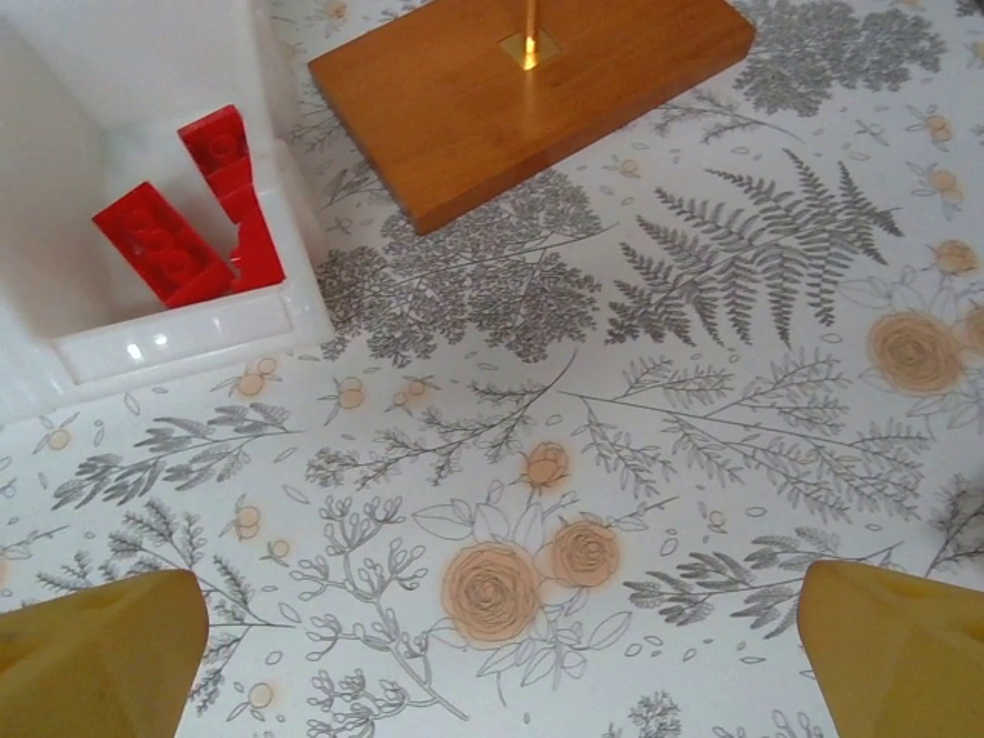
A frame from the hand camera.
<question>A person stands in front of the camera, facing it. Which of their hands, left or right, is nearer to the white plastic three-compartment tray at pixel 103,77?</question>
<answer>right</answer>
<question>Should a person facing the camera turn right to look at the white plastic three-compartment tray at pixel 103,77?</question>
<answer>yes</answer>
